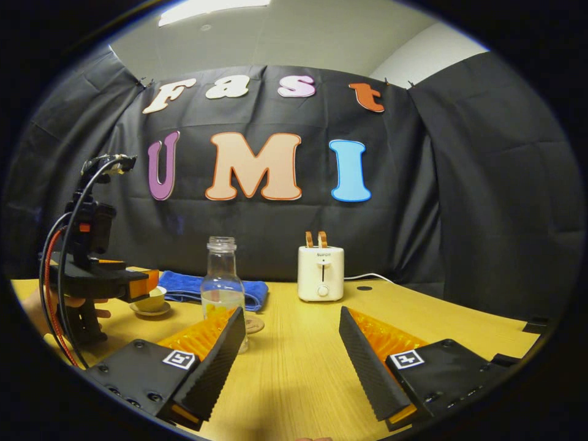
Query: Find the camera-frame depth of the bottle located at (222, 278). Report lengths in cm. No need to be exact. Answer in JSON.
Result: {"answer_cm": 23}
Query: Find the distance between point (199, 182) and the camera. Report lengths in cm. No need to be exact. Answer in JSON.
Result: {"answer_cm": 73}
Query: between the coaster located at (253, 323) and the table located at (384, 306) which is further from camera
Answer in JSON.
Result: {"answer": "table"}
